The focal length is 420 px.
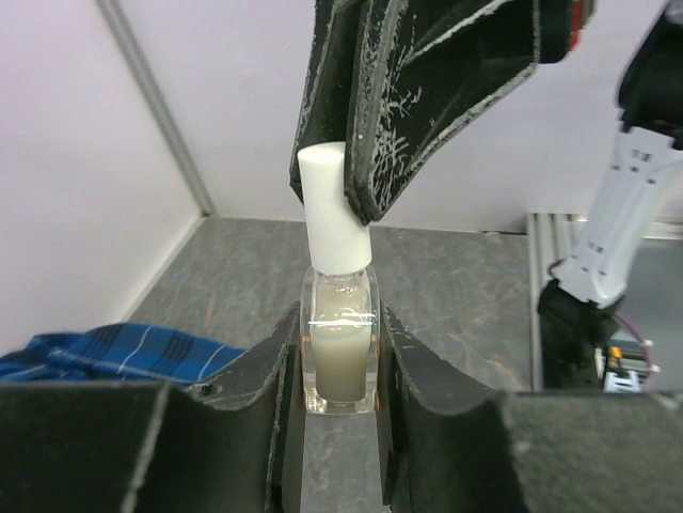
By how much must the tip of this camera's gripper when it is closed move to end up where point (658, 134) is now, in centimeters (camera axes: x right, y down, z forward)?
(28.2, -13.0, 22.2)

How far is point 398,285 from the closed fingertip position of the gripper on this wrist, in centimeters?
59.7

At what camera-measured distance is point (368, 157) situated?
95 millimetres

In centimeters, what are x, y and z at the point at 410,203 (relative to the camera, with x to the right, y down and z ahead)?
(12.9, -11.2, 86.0)

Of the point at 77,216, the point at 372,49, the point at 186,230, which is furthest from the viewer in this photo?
the point at 186,230

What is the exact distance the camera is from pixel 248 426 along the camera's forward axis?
5.3 centimetres

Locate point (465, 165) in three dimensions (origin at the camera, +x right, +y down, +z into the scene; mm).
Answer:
(218, -172, 770)

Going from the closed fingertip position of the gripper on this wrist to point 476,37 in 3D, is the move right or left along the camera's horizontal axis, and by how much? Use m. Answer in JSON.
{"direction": "right", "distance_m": 0.041}

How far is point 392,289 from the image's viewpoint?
737mm

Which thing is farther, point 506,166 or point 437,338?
point 506,166

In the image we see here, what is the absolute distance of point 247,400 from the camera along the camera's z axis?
6.7cm

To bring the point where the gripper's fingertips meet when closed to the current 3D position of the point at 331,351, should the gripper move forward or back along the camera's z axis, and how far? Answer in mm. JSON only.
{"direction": "back", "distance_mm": 43}

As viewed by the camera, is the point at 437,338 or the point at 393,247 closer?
the point at 437,338

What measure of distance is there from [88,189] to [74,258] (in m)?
0.121

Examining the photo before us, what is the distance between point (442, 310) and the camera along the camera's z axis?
27.05 inches

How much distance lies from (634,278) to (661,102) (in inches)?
15.90

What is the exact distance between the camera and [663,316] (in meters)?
0.614

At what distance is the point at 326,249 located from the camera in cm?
10.8

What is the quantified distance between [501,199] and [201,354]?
602 millimetres

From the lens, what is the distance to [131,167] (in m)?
0.812

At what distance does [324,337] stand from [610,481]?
81mm

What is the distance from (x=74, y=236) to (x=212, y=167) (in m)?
0.326

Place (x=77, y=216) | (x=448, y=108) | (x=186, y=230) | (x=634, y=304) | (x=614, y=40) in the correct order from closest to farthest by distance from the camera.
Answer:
1. (x=448, y=108)
2. (x=614, y=40)
3. (x=634, y=304)
4. (x=77, y=216)
5. (x=186, y=230)

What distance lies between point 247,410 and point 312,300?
0.055 metres

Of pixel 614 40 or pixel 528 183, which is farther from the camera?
pixel 528 183

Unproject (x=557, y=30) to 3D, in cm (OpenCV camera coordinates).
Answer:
(6.2, -6.7, 12.1)

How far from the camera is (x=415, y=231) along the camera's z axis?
32.87 inches
